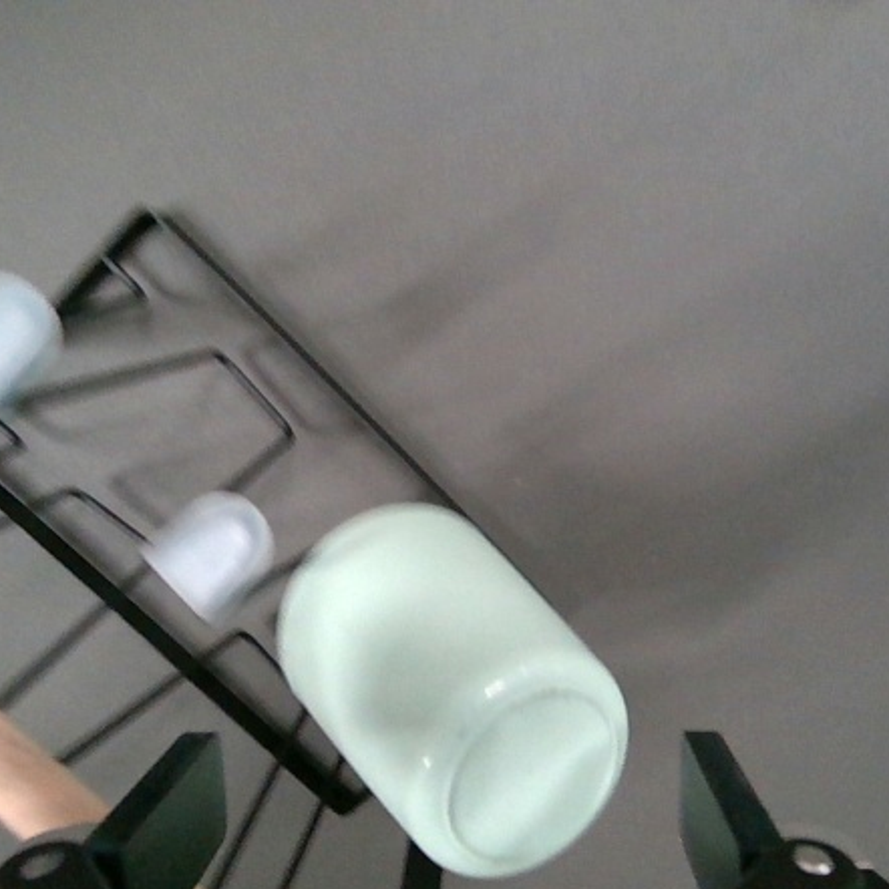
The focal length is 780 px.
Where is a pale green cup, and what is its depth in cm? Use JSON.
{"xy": [453, 694], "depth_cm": 15.6}
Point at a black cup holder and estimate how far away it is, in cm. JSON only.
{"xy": [57, 540], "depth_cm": 31.7}
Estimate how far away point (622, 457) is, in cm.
31.6
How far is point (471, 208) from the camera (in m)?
0.295
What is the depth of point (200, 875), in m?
0.139
